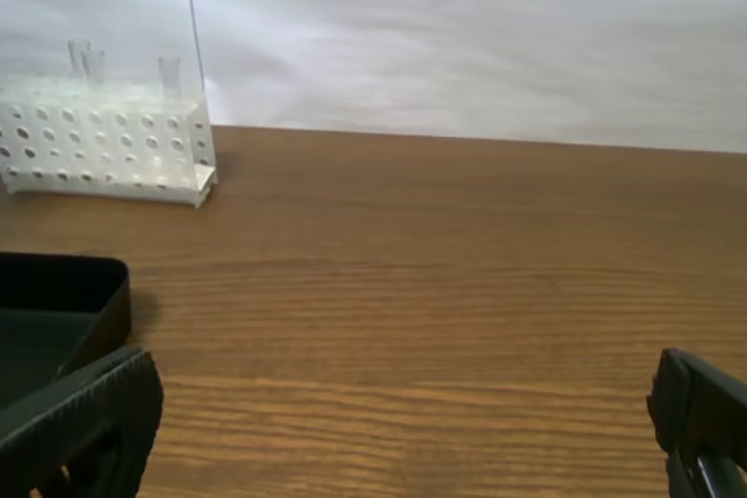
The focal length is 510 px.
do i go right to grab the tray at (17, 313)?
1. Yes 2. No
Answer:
2
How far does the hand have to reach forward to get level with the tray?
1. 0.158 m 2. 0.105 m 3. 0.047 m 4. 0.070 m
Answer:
1
